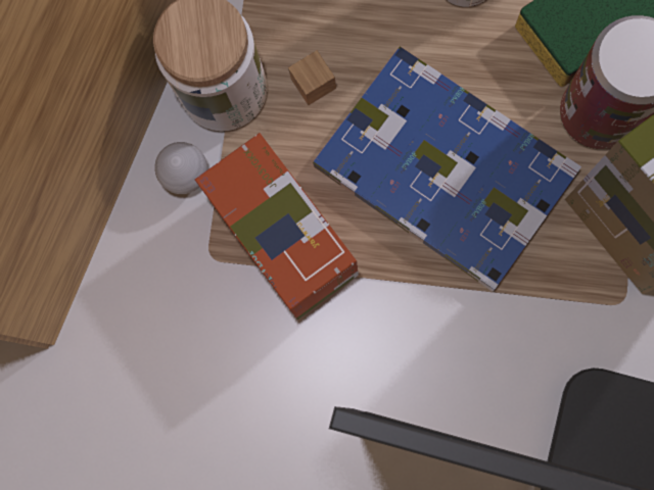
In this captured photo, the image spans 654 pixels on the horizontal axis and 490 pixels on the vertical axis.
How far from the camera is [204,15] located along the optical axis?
673 mm

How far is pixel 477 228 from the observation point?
0.739 meters

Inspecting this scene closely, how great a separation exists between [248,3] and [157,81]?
108 millimetres

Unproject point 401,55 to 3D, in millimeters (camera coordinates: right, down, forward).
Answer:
(62, -158, 768)

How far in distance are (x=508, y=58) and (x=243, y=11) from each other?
230 millimetres

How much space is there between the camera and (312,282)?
26.72 inches

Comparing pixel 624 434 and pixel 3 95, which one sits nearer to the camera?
pixel 3 95

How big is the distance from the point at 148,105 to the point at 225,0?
13.4 cm

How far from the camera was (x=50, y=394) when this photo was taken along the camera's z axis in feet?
2.457

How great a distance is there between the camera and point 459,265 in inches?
29.12

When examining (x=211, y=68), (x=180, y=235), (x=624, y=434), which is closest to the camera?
(x=211, y=68)

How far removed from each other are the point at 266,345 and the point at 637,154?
325 mm

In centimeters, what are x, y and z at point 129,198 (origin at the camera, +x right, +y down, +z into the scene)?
(-16.6, -3.9, 77.5)

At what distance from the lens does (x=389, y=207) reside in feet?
2.447

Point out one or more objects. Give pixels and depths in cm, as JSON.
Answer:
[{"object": "can", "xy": [612, 85], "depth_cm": 64.4}, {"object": "block", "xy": [312, 78], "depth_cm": 75.5}, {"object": "box", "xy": [278, 226], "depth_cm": 68.7}, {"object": "ball", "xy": [180, 167], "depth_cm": 73.4}]

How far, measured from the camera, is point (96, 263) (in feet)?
2.514

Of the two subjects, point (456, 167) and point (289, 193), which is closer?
point (289, 193)

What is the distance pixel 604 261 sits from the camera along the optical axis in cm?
74.5
